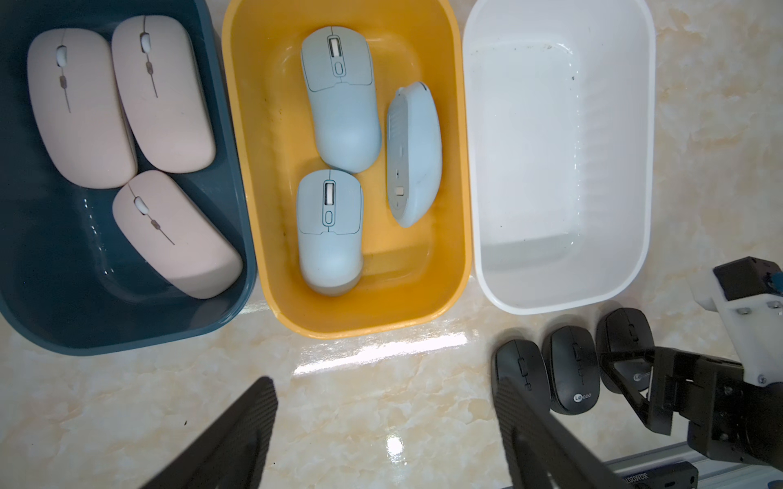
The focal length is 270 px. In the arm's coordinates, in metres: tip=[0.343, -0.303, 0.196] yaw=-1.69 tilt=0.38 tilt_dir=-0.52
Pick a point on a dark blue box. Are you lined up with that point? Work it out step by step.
Dark blue box: at (127, 338)
Going straight down, the gripper lands at: (361, 276)
Gap right in the image ≈ -0.169 m
Gap up in the image ≈ -0.026 m
Image right, in the arm's axes = (cos(yaw), sin(yaw)) = (cos(-1.69), sin(-1.69)) = (-0.119, -0.993)
Image up, in the arm's axes = (-sin(yaw), cos(yaw)) = (0.993, -0.119)
Move = gap right · image right + gap up · image up = -0.169 · (-0.119, -0.993) + (-0.026) · (0.993, -0.119) = (-0.006, 0.171) m
Target = tip + move = (0.343, -0.303) + (-0.006, 0.171) = (0.337, -0.132) m
Length of the move = √((-0.006)² + 0.171²) = 0.171 m
Lined up (within 0.02 m)? 0.171 ≥ 0.02, so no
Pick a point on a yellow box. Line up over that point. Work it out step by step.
Yellow box: at (368, 326)
Going straight down, the gripper lands at: (361, 276)
Gap right in the image ≈ 0.002 m
Gap up in the image ≈ -0.028 m
Image right, in the arm's axes = (cos(yaw), sin(yaw)) = (cos(-1.69), sin(-1.69)) = (-0.119, -0.993)
Image up, in the arm's axes = (-sin(yaw), cos(yaw)) = (0.993, -0.119)
Move = gap right · image right + gap up · image up = 0.002 · (-0.119, -0.993) + (-0.028) · (0.993, -0.119) = (-0.028, 0.001) m
Target = tip + move = (0.343, -0.303) + (-0.028, 0.001) = (0.315, -0.302) m
Length of the move = √((-0.028)² + 0.001²) = 0.028 m
Already lined up (within 0.02 m)? 0.028 ≥ 0.02, so no
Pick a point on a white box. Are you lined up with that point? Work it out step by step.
White box: at (555, 302)
Going straight down, the gripper lands at: (361, 276)
Gap right in the image ≈ 0.166 m
Gap up in the image ≈ -0.018 m
Image right, in the arm's axes = (cos(yaw), sin(yaw)) = (cos(-1.69), sin(-1.69)) = (-0.119, -0.993)
Image up, in the arm's axes = (-sin(yaw), cos(yaw)) = (0.993, -0.119)
Move = gap right · image right + gap up · image up = 0.166 · (-0.119, -0.993) + (-0.018) · (0.993, -0.119) = (-0.038, -0.163) m
Target = tip + move = (0.343, -0.303) + (-0.038, -0.163) = (0.305, -0.466) m
Length of the move = √((-0.038)² + (-0.163)²) = 0.167 m
Lined up (within 0.02 m)? 0.167 ≥ 0.02, so no
